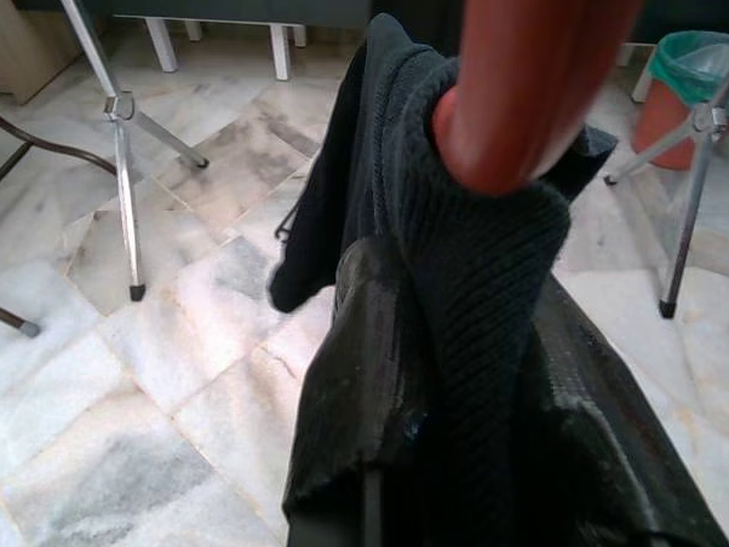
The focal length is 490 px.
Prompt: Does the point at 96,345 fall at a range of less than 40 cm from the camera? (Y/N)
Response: N

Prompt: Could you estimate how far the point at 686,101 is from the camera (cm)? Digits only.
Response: 111.8

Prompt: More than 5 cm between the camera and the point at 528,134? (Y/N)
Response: Y

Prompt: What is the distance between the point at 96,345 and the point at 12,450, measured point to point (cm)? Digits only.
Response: 21.4

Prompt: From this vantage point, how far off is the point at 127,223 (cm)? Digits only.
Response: 95.6

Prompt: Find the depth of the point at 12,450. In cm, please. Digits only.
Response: 80.1

